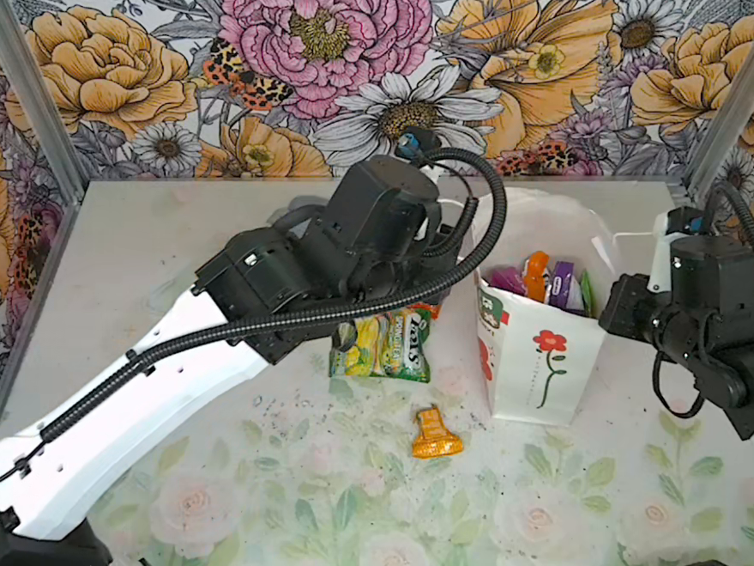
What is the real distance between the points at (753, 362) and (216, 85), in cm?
88.2
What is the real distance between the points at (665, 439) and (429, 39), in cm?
69.1
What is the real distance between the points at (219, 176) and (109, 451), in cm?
89.1
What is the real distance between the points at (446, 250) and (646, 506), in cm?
58.1
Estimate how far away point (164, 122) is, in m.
1.155
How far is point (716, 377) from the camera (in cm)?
52.8
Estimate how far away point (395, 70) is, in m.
1.084
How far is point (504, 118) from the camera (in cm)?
116.6
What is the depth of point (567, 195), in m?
0.855
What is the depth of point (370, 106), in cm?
113.7
